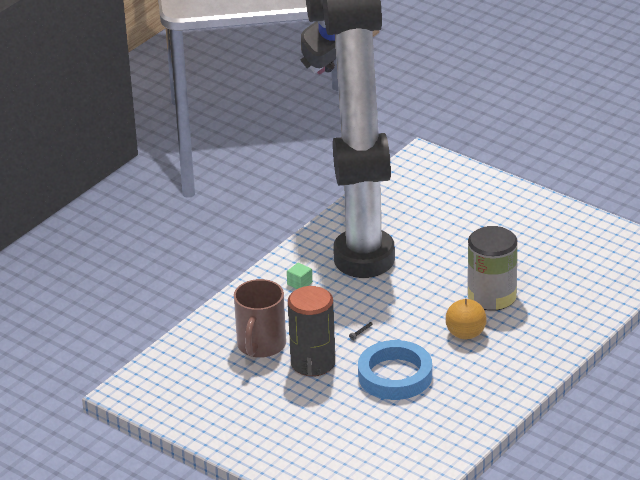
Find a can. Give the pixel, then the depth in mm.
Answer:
(492,267), 3540 mm

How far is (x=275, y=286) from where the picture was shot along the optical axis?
11.547ft

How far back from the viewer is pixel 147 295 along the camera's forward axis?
501.4 centimetres

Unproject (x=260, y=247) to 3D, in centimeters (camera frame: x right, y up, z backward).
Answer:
(-12.8, -1.6, -513.8)

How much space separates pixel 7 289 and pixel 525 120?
127.9 centimetres

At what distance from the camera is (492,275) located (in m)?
3.549

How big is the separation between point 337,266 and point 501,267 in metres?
0.280

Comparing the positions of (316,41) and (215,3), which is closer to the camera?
(316,41)

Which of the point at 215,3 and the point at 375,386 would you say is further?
the point at 215,3

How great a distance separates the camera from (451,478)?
10.805 feet

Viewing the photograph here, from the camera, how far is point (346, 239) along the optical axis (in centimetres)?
367.3

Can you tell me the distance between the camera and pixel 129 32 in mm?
5768

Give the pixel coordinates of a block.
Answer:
[299,276]

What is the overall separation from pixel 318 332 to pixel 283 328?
0.102 meters

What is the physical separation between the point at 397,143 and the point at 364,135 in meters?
1.898

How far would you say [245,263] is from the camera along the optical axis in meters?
5.093

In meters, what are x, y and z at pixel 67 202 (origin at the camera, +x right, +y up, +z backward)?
(-0.559, 0.083, -5.283)

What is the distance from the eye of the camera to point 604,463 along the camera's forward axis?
4.542 m

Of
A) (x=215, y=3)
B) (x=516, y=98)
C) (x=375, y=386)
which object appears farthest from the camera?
(x=516, y=98)
